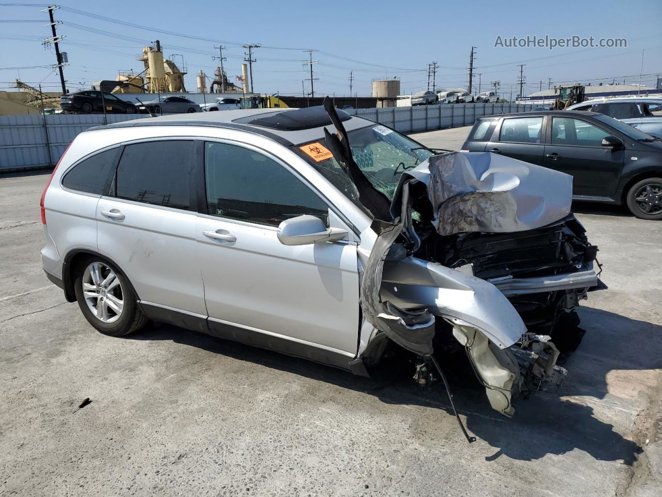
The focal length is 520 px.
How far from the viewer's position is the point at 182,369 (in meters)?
3.88

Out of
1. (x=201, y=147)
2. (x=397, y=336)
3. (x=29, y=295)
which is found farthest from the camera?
(x=29, y=295)

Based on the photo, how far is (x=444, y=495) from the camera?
8.24 feet

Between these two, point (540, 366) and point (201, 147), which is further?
point (201, 147)

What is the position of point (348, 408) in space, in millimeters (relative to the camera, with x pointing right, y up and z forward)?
(113, -1013, 3273)

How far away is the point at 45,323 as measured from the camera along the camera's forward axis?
4.83 m

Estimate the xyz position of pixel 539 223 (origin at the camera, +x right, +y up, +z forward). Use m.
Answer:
(1.27, 0.15, 3.15)

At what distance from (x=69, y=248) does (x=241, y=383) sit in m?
1.94

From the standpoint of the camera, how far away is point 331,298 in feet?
10.2

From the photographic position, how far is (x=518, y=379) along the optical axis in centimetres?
276

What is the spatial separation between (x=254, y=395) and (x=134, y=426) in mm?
759

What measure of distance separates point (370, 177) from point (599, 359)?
2143 millimetres

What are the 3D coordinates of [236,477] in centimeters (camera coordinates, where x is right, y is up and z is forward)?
(-50, -120, 271)

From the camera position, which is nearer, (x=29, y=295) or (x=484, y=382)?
(x=484, y=382)

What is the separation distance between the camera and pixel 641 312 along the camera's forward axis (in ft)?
14.9

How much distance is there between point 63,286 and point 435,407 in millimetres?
3324

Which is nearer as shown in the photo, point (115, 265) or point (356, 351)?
point (356, 351)

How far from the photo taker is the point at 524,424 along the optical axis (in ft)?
10.0

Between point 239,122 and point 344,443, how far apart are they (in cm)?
229

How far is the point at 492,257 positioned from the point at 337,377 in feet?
4.46

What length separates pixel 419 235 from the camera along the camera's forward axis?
10.3 feet

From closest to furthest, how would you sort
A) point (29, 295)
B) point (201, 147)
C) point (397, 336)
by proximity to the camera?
point (397, 336)
point (201, 147)
point (29, 295)

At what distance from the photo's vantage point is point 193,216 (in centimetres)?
361
